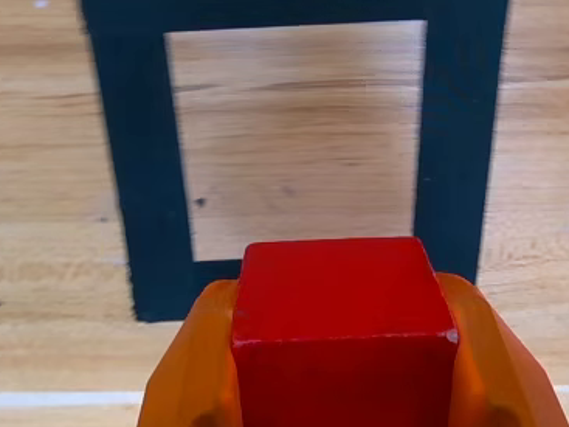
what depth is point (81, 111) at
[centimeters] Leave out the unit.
16.2
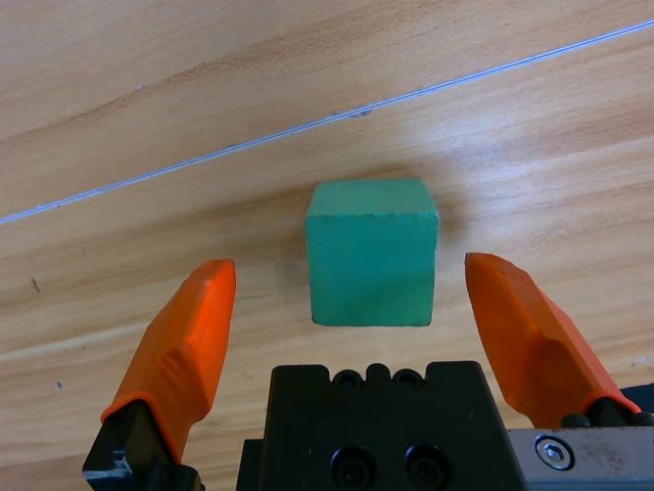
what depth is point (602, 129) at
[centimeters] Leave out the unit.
14.2
